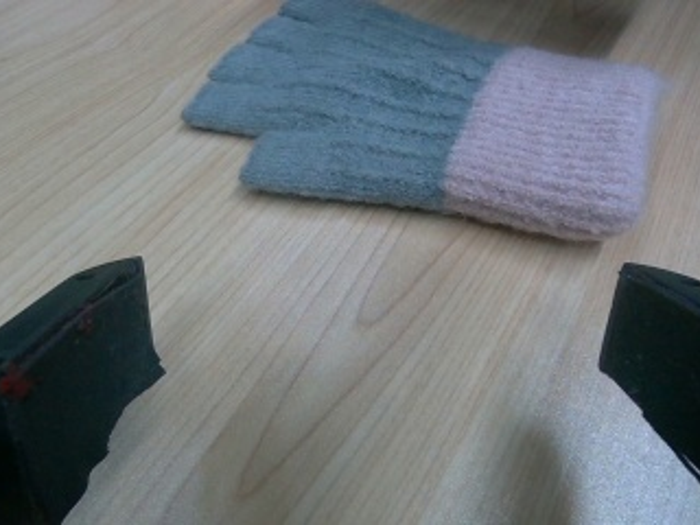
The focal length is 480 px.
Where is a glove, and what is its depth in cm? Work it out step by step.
Location: (401, 114)
Edges: (212, 80), (646, 148)
Apparent size = √((646 - 212)² + (148 - 80)²) = 439 px
Actual size ≈ 15.2 cm
Distance from the camera = focal length · actual size / apparent size = 480 · 15.2 / 439 = 16.6 cm
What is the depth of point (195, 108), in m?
0.18
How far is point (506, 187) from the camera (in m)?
0.13
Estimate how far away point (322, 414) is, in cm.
11.3
